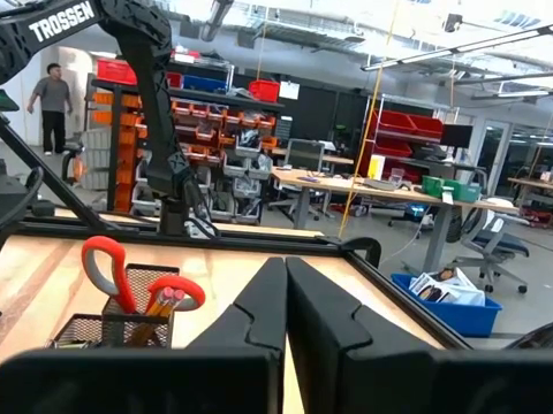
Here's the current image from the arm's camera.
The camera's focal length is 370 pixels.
Operator: Work out how far point (461,322) is from point (469,44).
A. 3.93 m
B. 1.22 m
C. 2.19 m
D. 0.68 m
Robot: A
Operator: Is point (461,322) located more distant from the camera compared to point (307,395)?
A. No
B. Yes
Robot: B
Operator: Give the depth of point (515,313) relative to the camera.
A. 5.80 m
B. 2.72 m
Robot: B
